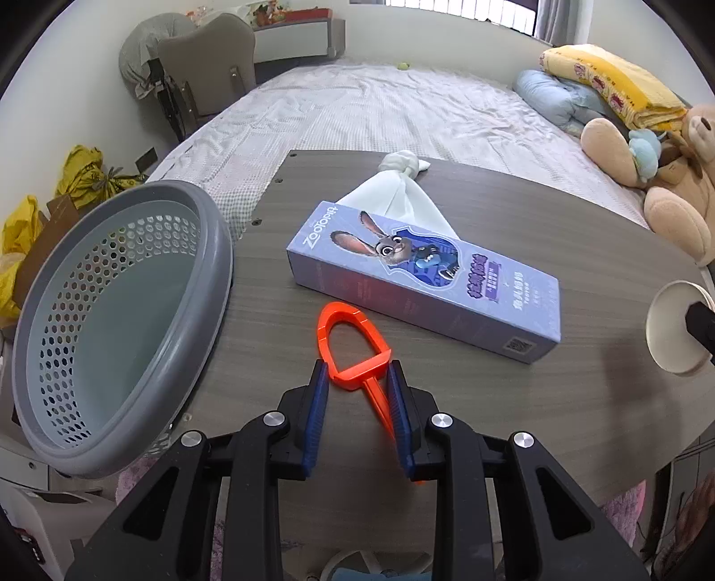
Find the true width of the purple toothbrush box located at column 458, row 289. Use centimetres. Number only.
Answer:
5.0
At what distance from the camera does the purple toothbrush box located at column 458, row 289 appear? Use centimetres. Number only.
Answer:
12.4
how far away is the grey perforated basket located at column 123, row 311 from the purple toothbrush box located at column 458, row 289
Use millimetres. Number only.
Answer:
377
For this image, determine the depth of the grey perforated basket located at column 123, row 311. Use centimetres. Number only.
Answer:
25.8
